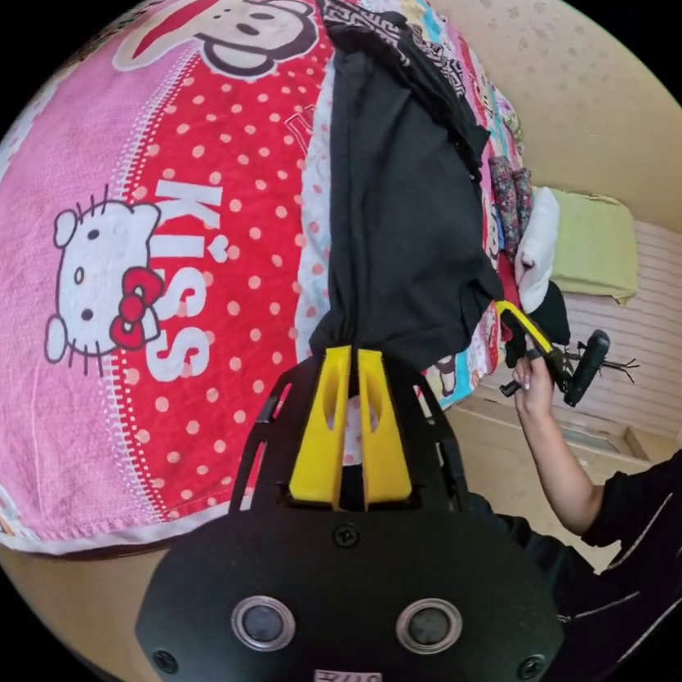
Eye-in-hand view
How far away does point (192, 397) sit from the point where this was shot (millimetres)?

122 mm or so.

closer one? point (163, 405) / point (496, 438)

The nearer one is point (163, 405).

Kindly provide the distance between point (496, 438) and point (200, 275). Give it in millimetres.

About 1970 mm.

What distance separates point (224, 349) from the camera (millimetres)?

The camera is 134 mm from point (224, 349).

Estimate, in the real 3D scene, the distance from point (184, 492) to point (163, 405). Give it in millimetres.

It comes to 67 mm.

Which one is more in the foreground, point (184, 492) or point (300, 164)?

I'd say point (184, 492).

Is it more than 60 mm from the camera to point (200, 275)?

yes

